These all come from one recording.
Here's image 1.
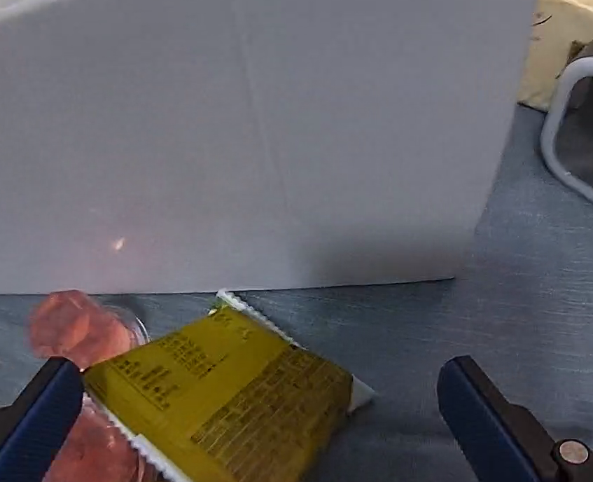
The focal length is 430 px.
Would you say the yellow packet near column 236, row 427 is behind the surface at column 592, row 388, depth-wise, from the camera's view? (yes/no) No.
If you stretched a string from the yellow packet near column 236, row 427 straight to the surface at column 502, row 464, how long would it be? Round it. Around 6cm.
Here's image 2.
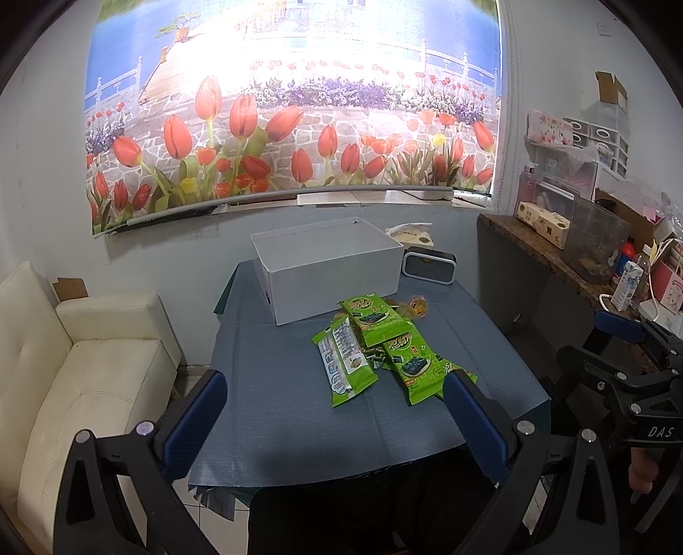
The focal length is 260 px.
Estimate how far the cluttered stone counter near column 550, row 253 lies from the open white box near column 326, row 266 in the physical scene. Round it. Around 66cm.
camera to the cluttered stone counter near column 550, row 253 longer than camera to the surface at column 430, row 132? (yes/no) No.
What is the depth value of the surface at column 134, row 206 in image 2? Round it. Around 59cm.
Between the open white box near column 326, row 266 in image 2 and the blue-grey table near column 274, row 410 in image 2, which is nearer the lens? The blue-grey table.
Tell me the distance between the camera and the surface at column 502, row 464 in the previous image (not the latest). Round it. Around 7cm.
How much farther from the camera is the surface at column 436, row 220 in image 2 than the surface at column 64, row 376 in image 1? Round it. 76cm.
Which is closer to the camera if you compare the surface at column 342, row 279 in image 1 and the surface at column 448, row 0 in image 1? The surface at column 448, row 0 in image 1.
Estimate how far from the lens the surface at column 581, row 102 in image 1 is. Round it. Around 19cm.
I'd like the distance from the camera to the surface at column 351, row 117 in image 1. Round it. Around 10cm.
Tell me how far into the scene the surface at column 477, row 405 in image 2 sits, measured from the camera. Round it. Around 8cm.
